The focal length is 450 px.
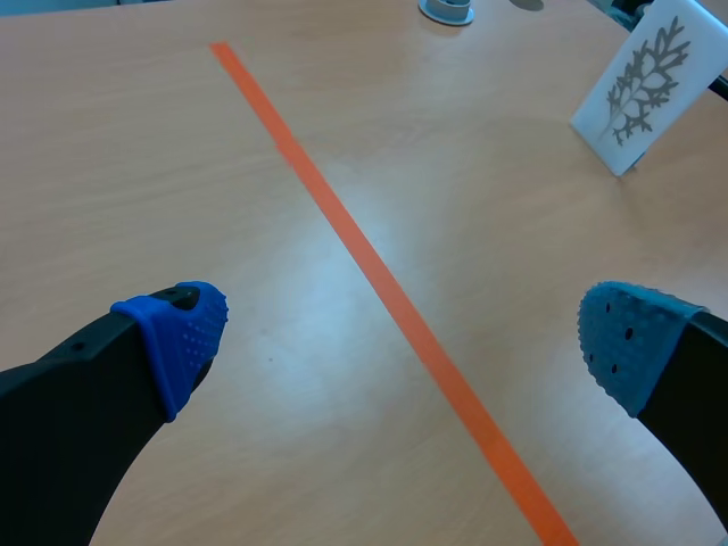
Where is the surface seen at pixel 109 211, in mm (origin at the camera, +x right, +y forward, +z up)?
(-192, 329, 53)

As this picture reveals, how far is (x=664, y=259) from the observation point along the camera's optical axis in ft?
1.295

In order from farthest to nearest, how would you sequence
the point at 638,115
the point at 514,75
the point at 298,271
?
1. the point at 514,75
2. the point at 638,115
3. the point at 298,271

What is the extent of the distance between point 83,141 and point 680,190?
0.554 meters

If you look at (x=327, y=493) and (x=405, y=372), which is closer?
(x=327, y=493)

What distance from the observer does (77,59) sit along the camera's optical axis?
40.3 centimetres

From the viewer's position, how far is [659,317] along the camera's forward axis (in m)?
0.085

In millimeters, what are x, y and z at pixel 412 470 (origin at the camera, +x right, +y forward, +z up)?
(27, 272, -115)

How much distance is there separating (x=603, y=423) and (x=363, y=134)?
30.5cm

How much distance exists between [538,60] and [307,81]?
0.278m

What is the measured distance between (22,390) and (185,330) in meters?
0.037

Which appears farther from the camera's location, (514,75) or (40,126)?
(514,75)

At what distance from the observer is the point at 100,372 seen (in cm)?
7.5

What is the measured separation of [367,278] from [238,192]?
0.126m

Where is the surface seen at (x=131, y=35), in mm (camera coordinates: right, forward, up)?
(-230, 429, 239)

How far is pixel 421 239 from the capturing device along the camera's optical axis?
1.188 feet

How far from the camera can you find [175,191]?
0.348 metres

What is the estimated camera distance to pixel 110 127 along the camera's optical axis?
0.370 metres

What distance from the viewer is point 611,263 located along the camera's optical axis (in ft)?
1.254

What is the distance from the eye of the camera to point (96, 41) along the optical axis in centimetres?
41.8

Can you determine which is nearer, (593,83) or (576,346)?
(576,346)

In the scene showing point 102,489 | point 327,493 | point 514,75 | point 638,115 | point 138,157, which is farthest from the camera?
point 514,75

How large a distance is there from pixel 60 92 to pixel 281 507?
1.259ft
